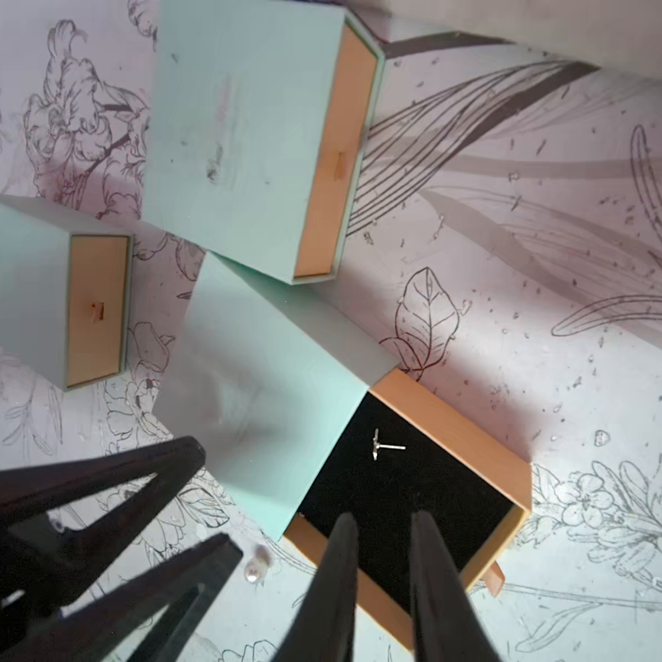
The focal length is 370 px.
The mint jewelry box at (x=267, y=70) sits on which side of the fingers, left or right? left
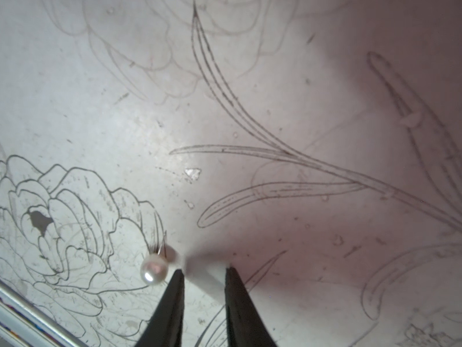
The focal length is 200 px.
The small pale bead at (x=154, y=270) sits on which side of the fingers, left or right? left
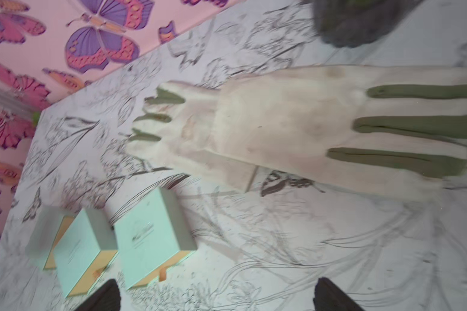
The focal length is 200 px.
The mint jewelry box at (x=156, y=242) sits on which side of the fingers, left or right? left
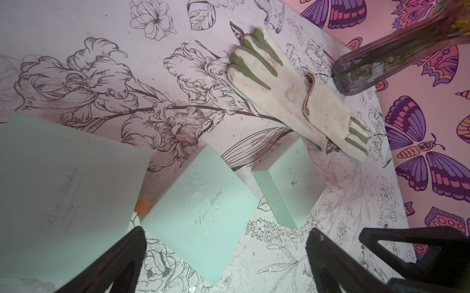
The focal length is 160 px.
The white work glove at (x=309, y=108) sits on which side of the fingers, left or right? right
